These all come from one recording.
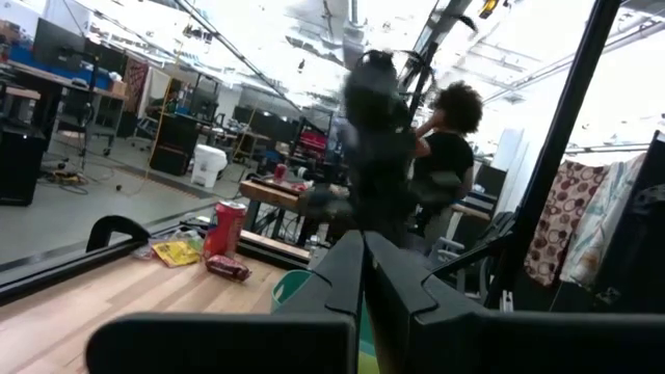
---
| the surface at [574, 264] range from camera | 2.7 m |
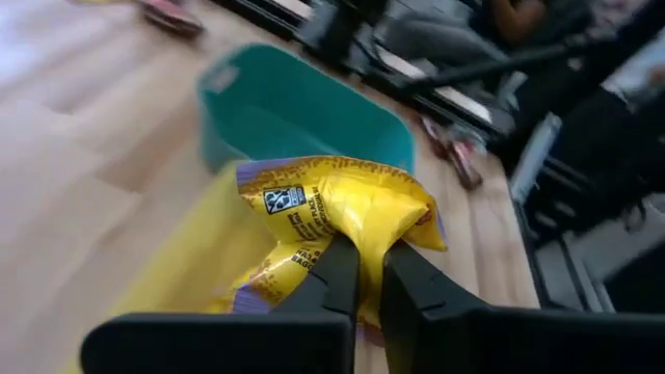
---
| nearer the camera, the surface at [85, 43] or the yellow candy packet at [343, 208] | the yellow candy packet at [343, 208] |
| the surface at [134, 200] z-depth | 0.3 m |
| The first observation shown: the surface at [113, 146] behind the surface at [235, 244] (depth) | 4.7 m |
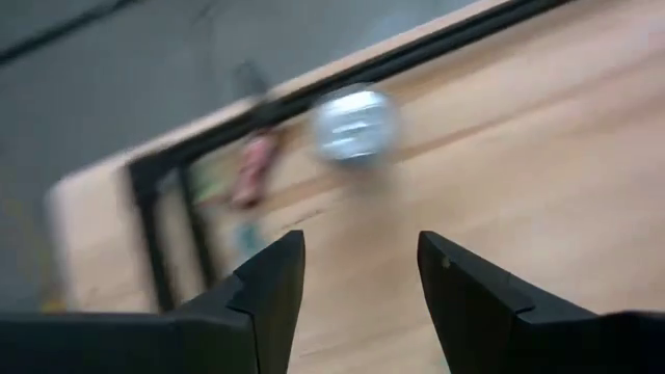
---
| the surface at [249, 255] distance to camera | 0.4 m |
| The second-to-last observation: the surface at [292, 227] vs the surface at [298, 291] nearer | the surface at [298, 291] |
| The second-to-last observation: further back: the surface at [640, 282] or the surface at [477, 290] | the surface at [640, 282] |
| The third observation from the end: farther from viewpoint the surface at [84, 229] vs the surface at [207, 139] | the surface at [207, 139] |
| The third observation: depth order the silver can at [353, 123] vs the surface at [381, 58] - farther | the surface at [381, 58] |
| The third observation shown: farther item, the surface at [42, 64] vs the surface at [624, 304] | the surface at [42, 64] |
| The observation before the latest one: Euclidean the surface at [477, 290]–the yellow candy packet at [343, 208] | 0.3 m |
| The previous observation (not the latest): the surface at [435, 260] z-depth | 0.4 m |
